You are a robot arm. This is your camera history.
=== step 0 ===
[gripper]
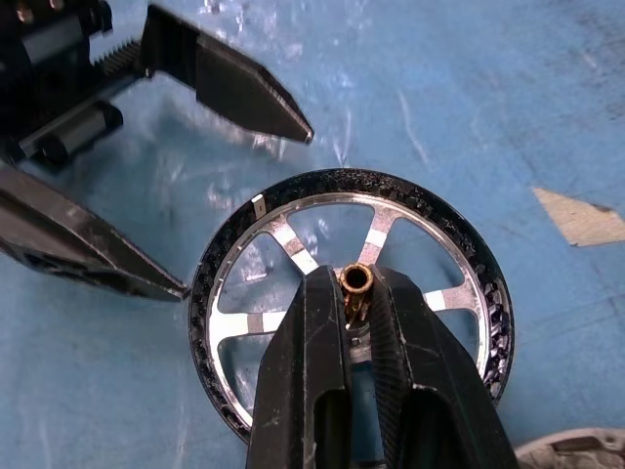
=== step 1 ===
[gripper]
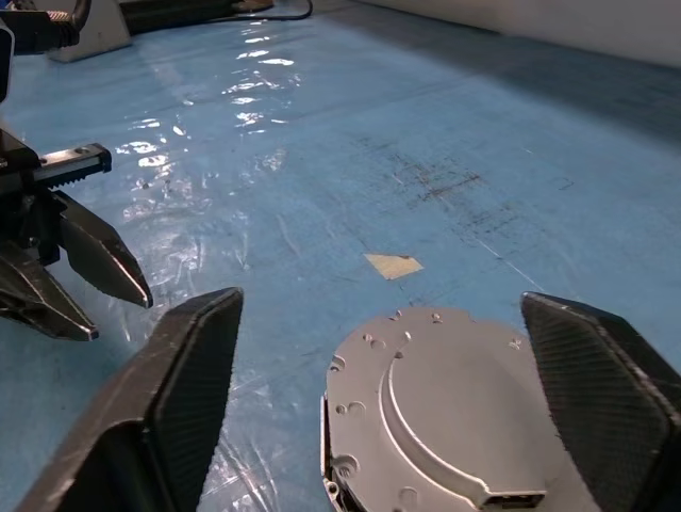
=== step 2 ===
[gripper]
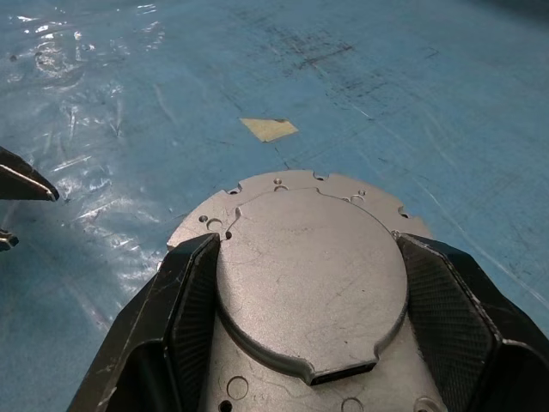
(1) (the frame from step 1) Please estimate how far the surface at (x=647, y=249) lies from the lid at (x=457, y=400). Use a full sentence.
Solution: The real-world distance between the surface at (x=647, y=249) and the lid at (x=457, y=400) is approximately 8.0 inches.
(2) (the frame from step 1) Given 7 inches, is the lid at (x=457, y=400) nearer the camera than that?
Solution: yes
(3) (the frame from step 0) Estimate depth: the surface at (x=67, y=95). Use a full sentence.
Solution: The range from the camera to the surface at (x=67, y=95) is 5.2 inches.
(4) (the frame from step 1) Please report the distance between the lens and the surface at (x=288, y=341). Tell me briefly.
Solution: The surface at (x=288, y=341) sits 8.4 inches from the camera.
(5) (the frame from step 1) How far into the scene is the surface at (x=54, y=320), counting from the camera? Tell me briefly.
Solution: The surface at (x=54, y=320) is at a depth of 5.6 inches.
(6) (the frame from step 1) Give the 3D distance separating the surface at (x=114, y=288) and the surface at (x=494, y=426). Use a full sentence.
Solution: In the real scene, the surface at (x=114, y=288) and the surface at (x=494, y=426) are separated by 5.8 inches, point to point.
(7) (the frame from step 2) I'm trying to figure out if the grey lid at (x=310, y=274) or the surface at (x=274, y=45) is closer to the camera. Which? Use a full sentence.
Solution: Looking at the grey lid at (x=310, y=274) and the surface at (x=274, y=45), the camera sits closer to the grey lid at (x=310, y=274).
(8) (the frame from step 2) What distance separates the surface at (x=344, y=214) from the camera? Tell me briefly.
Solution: The surface at (x=344, y=214) is at a depth of 4.2 inches.
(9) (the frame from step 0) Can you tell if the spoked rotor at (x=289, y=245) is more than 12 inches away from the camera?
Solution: no
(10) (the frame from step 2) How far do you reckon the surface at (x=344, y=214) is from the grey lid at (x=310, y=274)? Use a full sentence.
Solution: The distance from the surface at (x=344, y=214) to the grey lid at (x=310, y=274) is 1.0 inches.
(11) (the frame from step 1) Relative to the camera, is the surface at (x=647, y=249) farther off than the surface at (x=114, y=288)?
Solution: yes
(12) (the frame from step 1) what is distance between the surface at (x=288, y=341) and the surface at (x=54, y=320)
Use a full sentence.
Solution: The straight-line distance between the surface at (x=288, y=341) and the surface at (x=54, y=320) is 4.0 inches.
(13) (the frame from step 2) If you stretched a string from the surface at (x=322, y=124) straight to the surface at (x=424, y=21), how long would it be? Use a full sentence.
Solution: Taking depth into account, the surface at (x=322, y=124) and the surface at (x=424, y=21) are 7.4 inches apart.
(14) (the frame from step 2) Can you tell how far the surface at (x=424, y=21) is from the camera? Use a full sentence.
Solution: The estimated depth of the surface at (x=424, y=21) from the camera is 12.1 inches.
